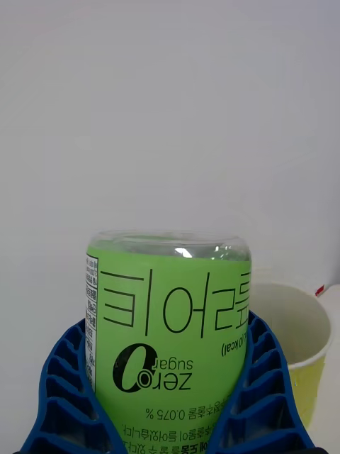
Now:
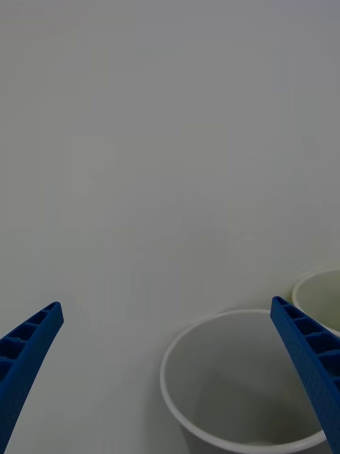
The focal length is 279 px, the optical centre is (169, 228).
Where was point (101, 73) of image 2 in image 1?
out of view
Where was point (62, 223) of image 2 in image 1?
out of view
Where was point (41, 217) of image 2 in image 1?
out of view
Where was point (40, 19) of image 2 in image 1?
out of view
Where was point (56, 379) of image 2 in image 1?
out of view
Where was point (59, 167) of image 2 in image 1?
out of view
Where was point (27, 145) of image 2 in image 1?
out of view
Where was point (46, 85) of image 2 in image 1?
out of view
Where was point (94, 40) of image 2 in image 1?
out of view
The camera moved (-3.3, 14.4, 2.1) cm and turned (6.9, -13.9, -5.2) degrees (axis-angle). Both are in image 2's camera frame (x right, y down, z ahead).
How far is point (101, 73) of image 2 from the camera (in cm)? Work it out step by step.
Match in image 1: out of view, so can't triangulate
Depth: about 31.4 cm
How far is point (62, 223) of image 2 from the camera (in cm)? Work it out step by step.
Match in image 1: out of view, so can't triangulate
Depth: about 32.5 cm
